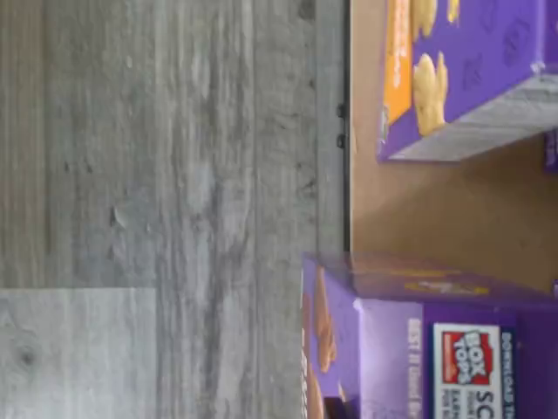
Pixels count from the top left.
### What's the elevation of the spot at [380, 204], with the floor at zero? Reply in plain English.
Its height is 6.9 cm.

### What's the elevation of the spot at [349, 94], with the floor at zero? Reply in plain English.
Its height is 6.3 cm.

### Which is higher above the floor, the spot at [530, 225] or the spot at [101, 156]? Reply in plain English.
It's the spot at [530, 225].

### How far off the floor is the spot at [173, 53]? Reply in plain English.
Its height is 0.0 cm.

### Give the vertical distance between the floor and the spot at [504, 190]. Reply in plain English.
Its height is 7.1 cm.

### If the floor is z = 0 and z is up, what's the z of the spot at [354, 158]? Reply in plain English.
It's 6.7 cm up.

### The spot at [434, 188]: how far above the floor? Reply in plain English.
It's 7.0 cm up.

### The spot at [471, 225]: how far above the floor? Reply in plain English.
It's 7.0 cm up.

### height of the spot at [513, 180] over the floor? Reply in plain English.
It's 7.2 cm up.

